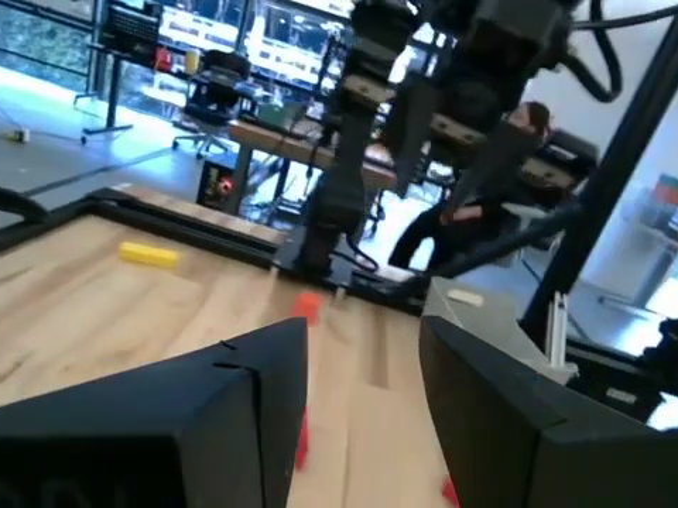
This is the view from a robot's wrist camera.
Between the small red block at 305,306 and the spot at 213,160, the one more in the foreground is the small red block at 305,306.
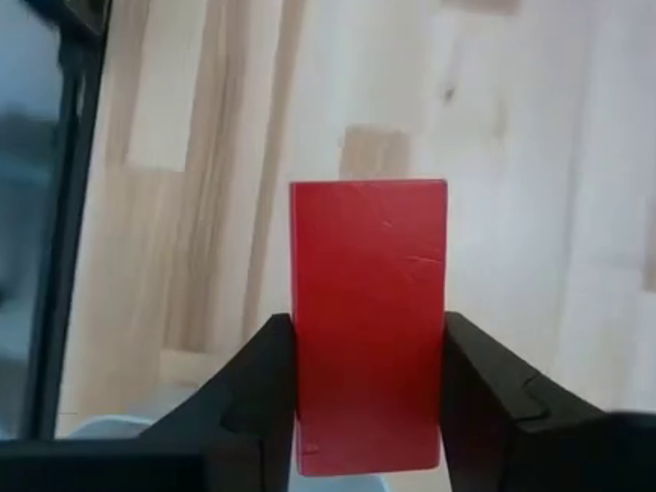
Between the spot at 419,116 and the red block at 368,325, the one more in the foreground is the red block at 368,325.
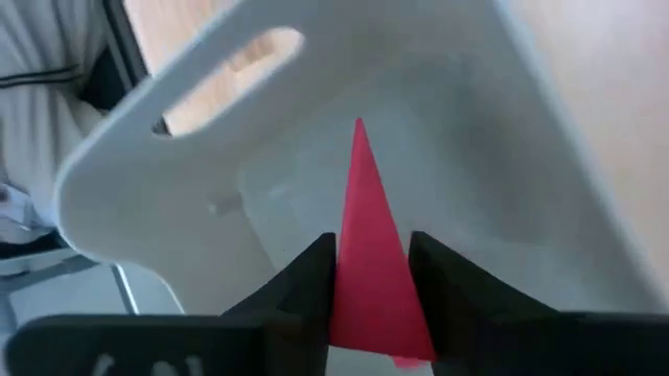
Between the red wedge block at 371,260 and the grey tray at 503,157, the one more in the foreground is the red wedge block.
